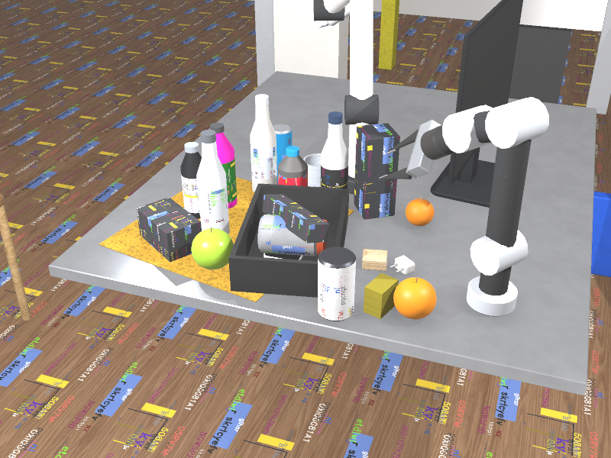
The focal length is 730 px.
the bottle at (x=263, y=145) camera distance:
165 cm
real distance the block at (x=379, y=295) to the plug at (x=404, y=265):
15 cm
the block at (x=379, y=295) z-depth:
129 cm
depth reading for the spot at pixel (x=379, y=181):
158 cm
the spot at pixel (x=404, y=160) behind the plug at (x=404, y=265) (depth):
45 cm
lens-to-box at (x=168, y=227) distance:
145 cm
